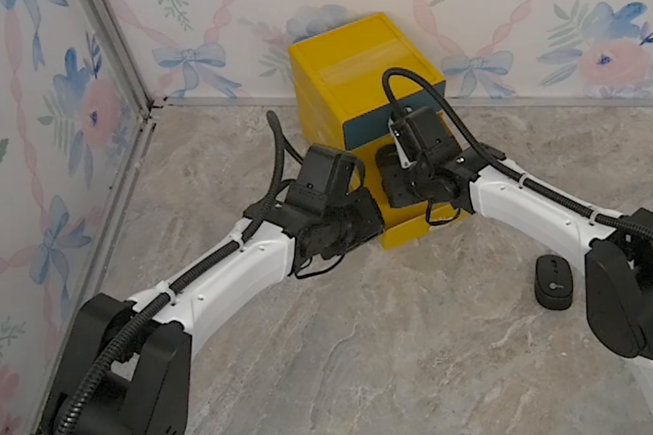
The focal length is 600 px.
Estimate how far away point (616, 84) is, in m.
1.248
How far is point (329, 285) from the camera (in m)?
0.981
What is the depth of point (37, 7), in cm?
92.3
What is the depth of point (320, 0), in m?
1.087
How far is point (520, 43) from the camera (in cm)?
116.6
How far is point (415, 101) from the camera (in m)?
0.940
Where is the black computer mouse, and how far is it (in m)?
(554, 273), 0.967 m
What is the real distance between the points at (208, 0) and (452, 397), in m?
0.791
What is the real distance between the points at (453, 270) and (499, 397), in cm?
21.3
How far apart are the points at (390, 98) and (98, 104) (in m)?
0.591
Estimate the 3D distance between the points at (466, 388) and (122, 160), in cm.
80.5
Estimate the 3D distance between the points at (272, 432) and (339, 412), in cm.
9.7
